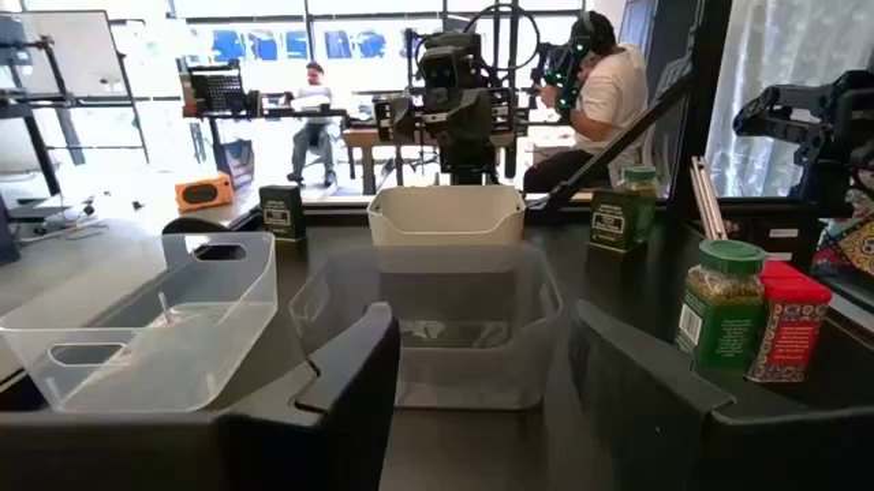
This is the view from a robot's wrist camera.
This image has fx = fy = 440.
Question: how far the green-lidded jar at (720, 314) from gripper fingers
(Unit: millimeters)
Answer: 330 mm

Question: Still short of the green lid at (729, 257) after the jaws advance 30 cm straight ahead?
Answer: no

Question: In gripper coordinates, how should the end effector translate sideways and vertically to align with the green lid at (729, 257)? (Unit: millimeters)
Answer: right 219 mm and down 68 mm

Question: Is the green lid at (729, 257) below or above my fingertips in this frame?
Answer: above

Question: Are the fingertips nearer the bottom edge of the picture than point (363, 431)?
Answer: no

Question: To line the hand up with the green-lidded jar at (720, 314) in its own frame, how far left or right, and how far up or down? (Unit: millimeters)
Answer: right 216 mm and down 115 mm

